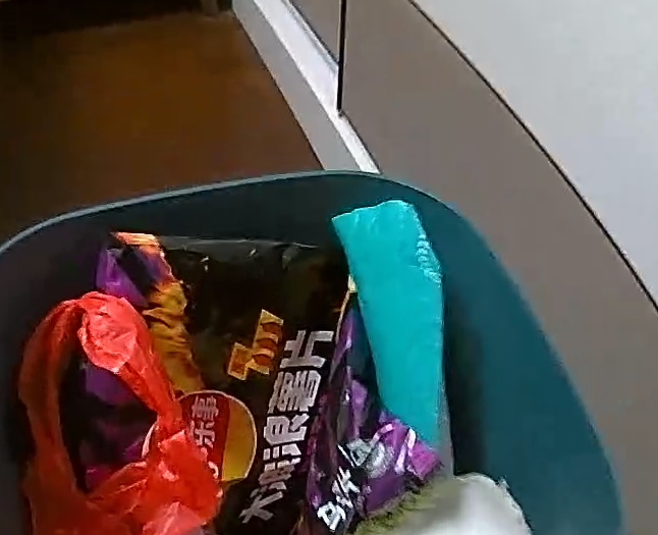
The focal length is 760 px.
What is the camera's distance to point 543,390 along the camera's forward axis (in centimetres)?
29.3

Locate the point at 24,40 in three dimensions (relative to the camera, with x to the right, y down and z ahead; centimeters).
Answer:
(-53.9, -44.8, 131.0)

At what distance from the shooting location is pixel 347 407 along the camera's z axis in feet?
1.027

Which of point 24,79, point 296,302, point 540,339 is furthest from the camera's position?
point 24,79

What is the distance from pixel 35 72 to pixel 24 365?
3.468ft

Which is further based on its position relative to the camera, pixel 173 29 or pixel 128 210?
pixel 173 29

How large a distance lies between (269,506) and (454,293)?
14.4 centimetres

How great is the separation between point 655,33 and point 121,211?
32.9 centimetres

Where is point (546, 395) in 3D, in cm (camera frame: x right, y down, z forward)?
(8.7, 4.7, 29.1)

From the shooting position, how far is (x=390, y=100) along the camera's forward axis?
2.793 feet

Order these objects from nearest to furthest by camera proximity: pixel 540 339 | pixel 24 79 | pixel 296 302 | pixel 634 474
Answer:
pixel 540 339, pixel 296 302, pixel 634 474, pixel 24 79

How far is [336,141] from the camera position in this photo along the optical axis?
1012mm

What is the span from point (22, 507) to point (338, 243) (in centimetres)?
19.0

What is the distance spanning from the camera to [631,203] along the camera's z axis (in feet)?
1.571

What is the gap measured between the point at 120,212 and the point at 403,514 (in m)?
0.178

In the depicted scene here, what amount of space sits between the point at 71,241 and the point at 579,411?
22.0 centimetres

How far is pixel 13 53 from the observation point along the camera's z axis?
1277 millimetres

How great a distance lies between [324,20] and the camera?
3.320 ft

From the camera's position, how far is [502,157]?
63.5 centimetres

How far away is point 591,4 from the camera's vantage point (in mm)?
474

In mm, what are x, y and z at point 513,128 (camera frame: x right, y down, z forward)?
(153, -116, 607)

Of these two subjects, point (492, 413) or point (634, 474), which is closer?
point (492, 413)

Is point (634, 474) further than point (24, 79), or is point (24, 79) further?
point (24, 79)
